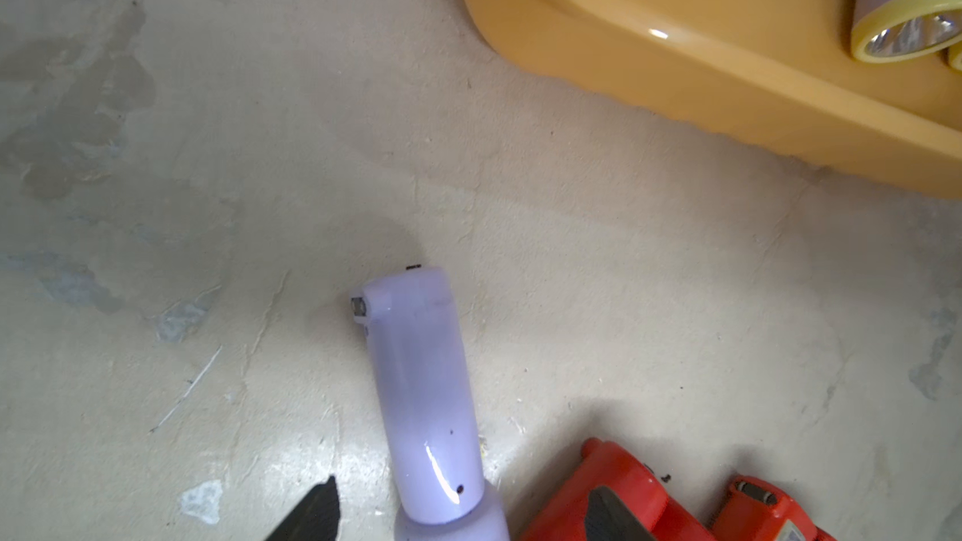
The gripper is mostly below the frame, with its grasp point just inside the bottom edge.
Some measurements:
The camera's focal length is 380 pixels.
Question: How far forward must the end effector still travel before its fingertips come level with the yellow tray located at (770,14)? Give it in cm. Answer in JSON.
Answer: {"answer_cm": 17.4}

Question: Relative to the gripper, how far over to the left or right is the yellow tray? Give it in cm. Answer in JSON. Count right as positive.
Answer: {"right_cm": 15.7}

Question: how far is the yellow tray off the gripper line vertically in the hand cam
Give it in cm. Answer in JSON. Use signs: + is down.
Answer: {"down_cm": -11.8}

